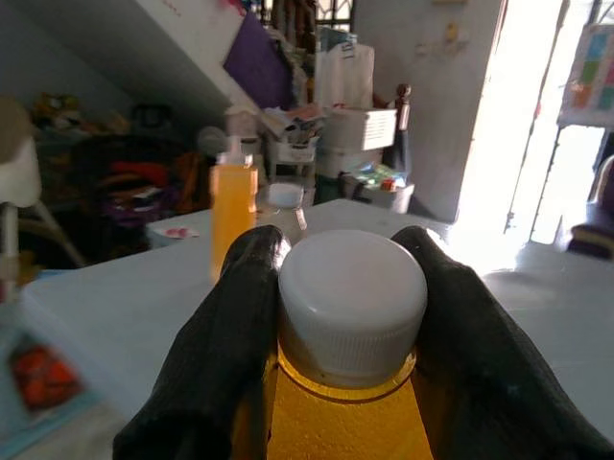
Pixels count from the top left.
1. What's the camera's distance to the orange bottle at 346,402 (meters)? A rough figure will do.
Approximately 0.08 m.
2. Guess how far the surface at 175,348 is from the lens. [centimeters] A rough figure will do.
Estimated at 6 cm.
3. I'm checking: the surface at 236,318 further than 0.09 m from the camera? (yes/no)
No
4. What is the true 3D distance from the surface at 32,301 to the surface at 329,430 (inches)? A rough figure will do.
It comes to 18 in.
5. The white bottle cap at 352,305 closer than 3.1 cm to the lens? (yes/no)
No
